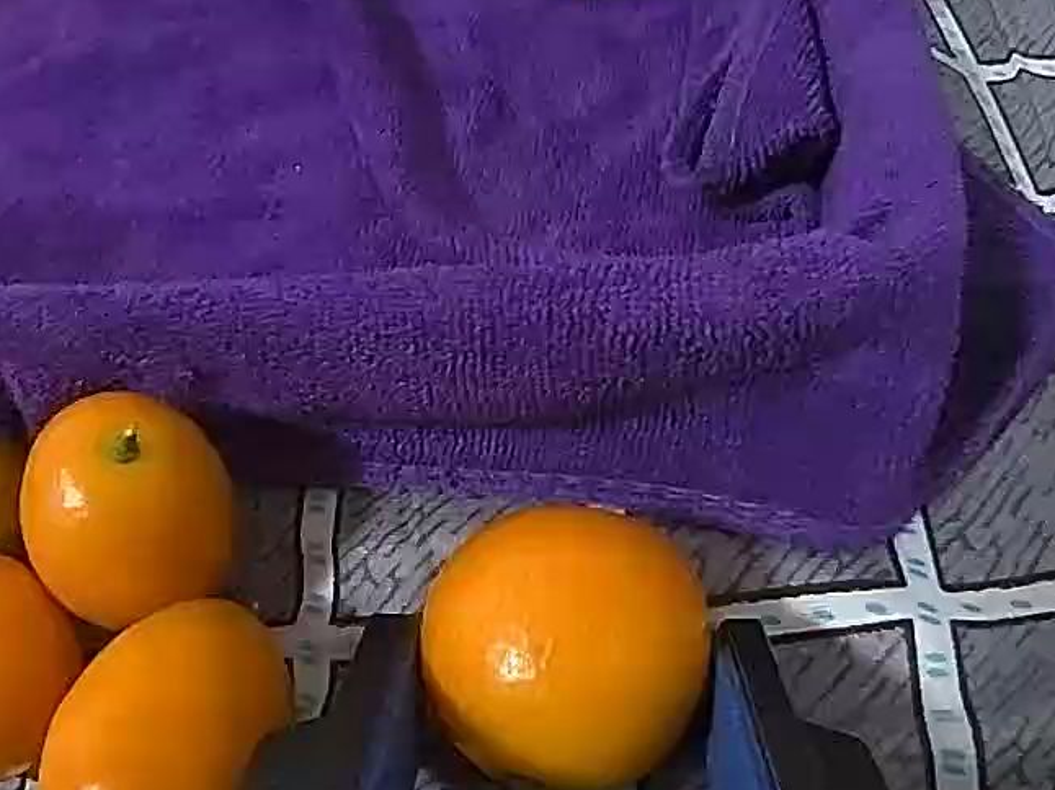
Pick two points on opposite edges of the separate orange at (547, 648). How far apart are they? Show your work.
Actual size ≈ 3.1 cm
Edge pixels: (420, 640), (707, 659)
Size in pixels = √((707 − 420)² + (659 − 640)²) = 288 px
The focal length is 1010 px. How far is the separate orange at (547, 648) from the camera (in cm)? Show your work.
Depth = focal length × actual size ÷ size in pixels = 1010 × 3.1 ÷ 288 = 10.9 cm
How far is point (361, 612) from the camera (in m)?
0.14
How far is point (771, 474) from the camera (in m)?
0.13
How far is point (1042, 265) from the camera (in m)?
0.14
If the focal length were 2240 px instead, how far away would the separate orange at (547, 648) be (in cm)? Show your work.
Depth = focal length × actual size ÷ size in pixels = 2240 × 3.1 ÷ 288 = 24.1 cm
